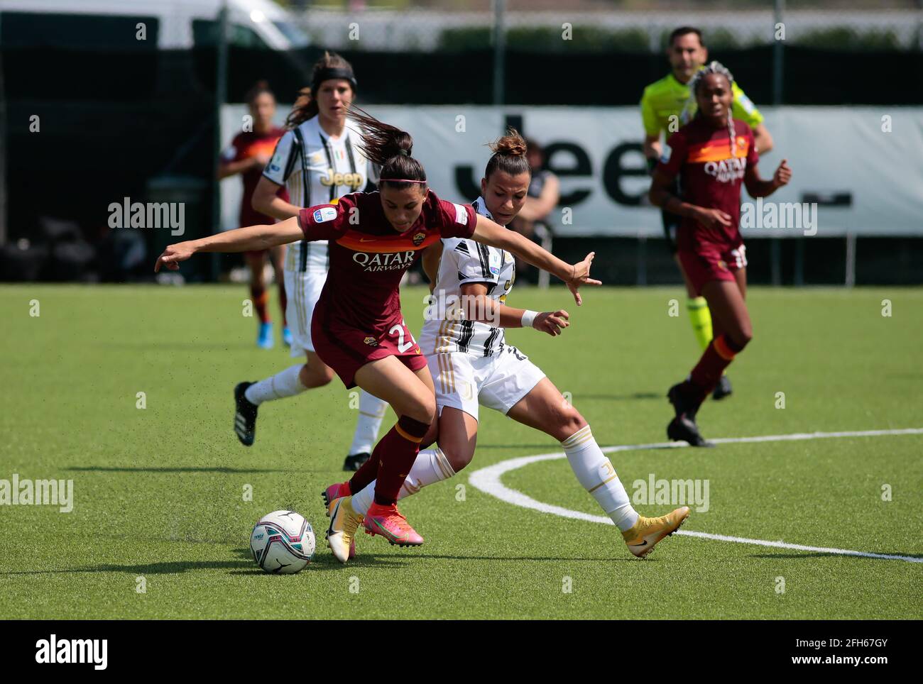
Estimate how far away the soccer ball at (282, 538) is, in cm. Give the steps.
Edges: (249, 542), (316, 542)
Physical span: about 26.2 cm
Span in pixels = 316 - 249 = 67 px
Focal length: about 1410 px
Depth = focal length * physical span / span in pixels = 1410 * 26.2 / 67 = 551.4 cm
